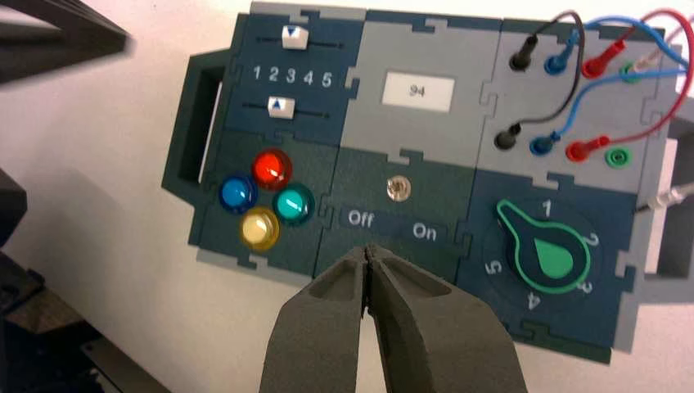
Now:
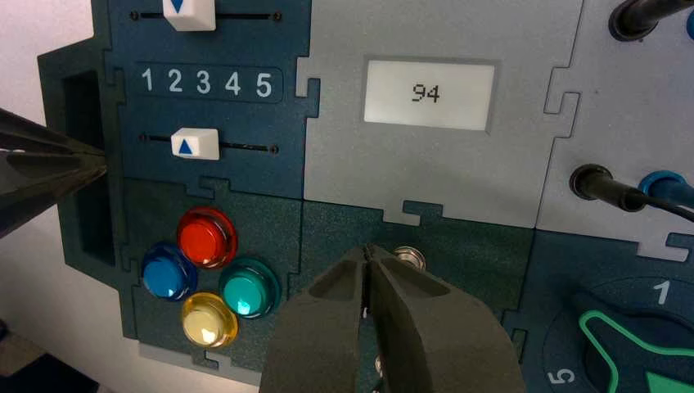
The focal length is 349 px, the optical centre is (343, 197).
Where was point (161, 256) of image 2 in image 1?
[237, 179]
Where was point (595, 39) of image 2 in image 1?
[503, 69]
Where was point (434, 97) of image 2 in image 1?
[421, 93]
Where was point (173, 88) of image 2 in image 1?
[271, 78]
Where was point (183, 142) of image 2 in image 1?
[276, 102]
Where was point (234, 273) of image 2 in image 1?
[286, 191]
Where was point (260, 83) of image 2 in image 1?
[325, 78]
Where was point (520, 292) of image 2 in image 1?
[467, 208]
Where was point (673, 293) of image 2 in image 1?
[553, 209]
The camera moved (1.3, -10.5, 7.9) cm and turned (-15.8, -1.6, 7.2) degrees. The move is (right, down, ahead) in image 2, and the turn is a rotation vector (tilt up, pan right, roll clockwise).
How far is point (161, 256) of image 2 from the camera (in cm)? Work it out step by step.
In image 1: (237, 179)
Lens distortion: small
With the camera's turn undone = (237, 179) rotated by (15.8, 1.6, -7.2) degrees = (235, 93)
Disparity in y = 93 − 256 = -163 px
Pixels from centre = 93 − 197 = -104 px
Depth = (focal length × move down − pixels from centre × move ahead) / disparity = (349 × (-10.5) − (-104) × 7.9) / (-163) = (-3664.5 − (-821.6)) / (-163) = -2842.9 / (-163) = 17.4 cm
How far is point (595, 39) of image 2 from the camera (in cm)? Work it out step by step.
In image 1: (503, 69)
Lens distortion: small
With the camera's turn undone = (503, 69) rotated by (15.8, 1.6, -7.2) degrees = (516, -84)
Disparity in y = -84 − 39 = -123 px
Pixels from centre = -84 − 197 = -281 px
Depth = (focal length × move down − pixels from centre × move ahead) / disparity = (349 × (-10.5) − (-281) × 7.9) / (-123) = (-3664.5 − (-2219.9)) / (-123) = -1444.6 / (-123) = 11.7 cm
